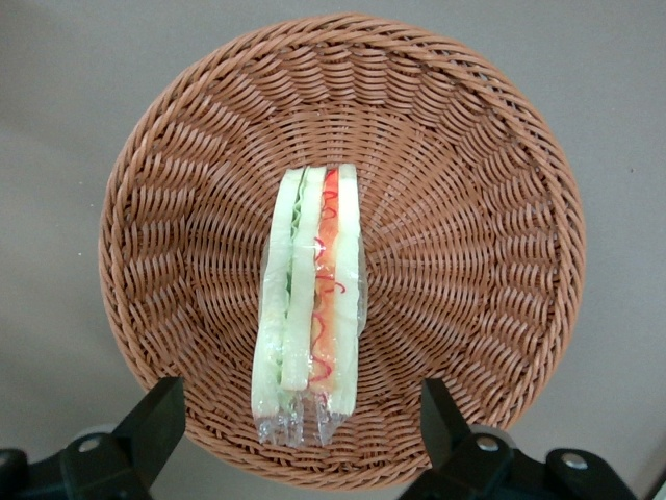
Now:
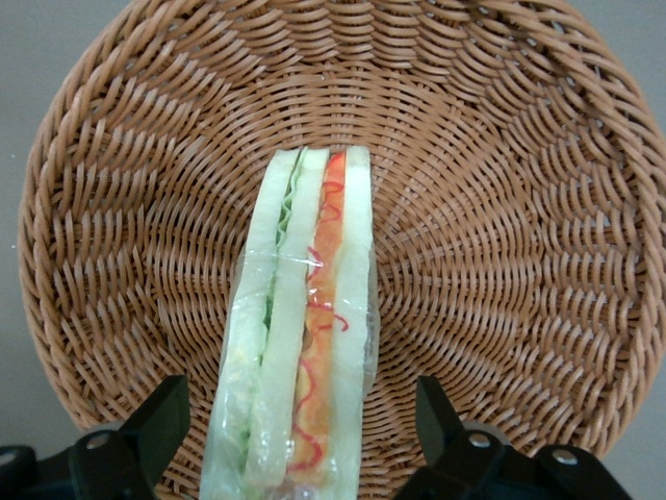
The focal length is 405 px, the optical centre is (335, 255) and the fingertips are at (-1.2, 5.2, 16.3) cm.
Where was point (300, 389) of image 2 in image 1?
[314, 332]
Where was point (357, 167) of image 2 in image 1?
[347, 179]
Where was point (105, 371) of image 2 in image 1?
[161, 344]
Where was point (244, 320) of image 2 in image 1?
[272, 288]
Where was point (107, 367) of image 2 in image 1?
[162, 341]
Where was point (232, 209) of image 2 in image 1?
[253, 215]
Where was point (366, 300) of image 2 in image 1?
[357, 271]
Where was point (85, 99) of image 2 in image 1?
[150, 140]
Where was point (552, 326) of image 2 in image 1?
[504, 294]
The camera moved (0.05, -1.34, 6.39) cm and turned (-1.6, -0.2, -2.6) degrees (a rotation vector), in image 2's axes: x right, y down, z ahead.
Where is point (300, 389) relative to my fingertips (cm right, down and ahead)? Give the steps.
Match in image 1: (314, 332)
Lens distortion: small
Corrected for the turn = (314, 332) rotated by (1.6, 0.2, 2.6) degrees = (312, 319)
Disparity in y = 319 − 389 = -70 px
Pixels from centre = 319 − 255 = 64 px
Depth = (focal length × move down − pixels from centre × move ahead) / disparity = (405 × (-1.34) − 64 × 6.39) / (-70) = (-542.7 − 408.96) / (-70) = -951.66 / (-70) = 13.6 cm
Right of the camera = (x − centre x) × depth / focal length = (300 − 335) × 13.6 / 405 = -1.2 cm
Down from the camera = (y − centre y) × depth / focal length = (389 − 255) × 13.6 / 405 = 4.5 cm
From the fingertips = (right, down, depth) − fingertips = (-1.2, 4.5, 13.6) − (-1.2, 5.2, 16.3) = (0.0, -0.7, -2.7) cm
Between the fingers? maybe
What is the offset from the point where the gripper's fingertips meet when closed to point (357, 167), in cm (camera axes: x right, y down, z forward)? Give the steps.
Match in image 1: (347, 179)
Lens distortion: small
Corrected for the turn = (347, 179) rotated by (1.6, 0.2, 2.6) degrees = (352, 168)
Disparity in x = 352 − 357 = -5 px, too small to triangulate
Depth by eye ≈ 17.9 cm
Right of the camera = (x − centre x) × depth / focal length = (357 − 335) × 17.9 / 405 = 1.0 cm
Down from the camera = (y − centre y) × depth / focal length = (167 − 255) × 17.9 / 405 = -3.9 cm
From the fingertips = (right, down, depth) − fingertips = (1.0, -3.9, 17.9) − (-1.2, 5.2, 16.3) = (2.2, -9.1, 1.6) cm
Between the fingers? no
